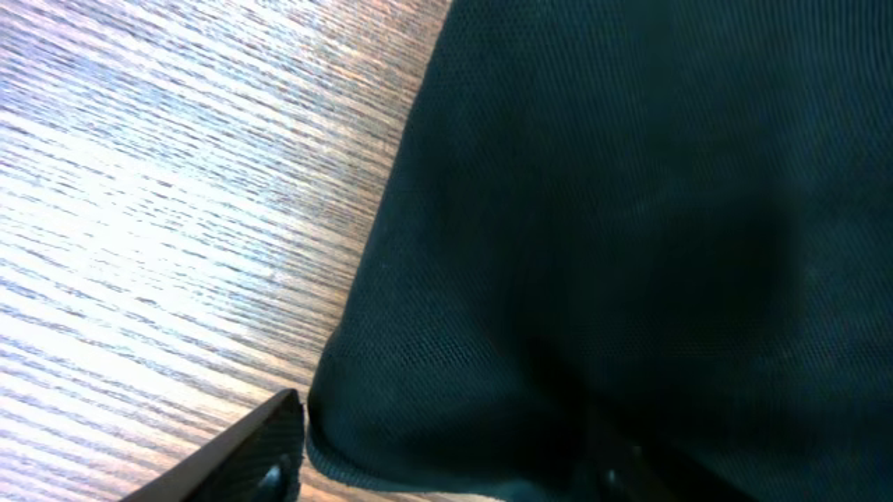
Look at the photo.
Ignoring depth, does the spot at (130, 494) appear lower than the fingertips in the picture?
yes
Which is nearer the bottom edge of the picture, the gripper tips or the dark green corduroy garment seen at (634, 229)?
the gripper tips
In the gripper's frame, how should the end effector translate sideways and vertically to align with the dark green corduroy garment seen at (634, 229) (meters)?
right 0.037 m, then up 0.038 m
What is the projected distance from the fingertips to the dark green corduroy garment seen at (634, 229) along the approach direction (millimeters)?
around 10 mm
